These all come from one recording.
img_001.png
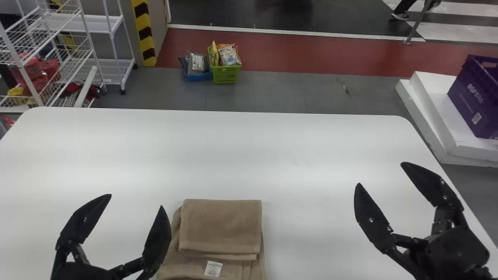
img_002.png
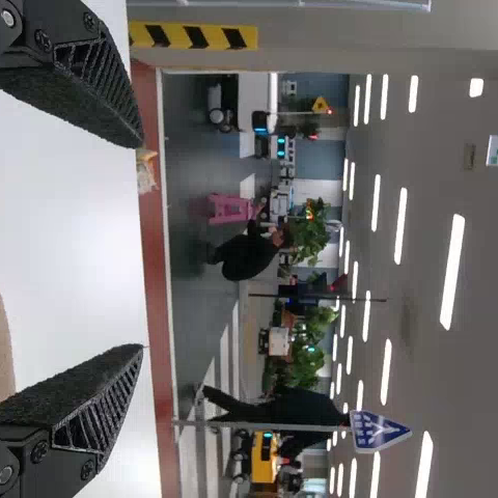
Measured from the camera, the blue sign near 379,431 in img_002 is 3.41 metres away.
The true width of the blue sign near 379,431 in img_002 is 0.48 metres.
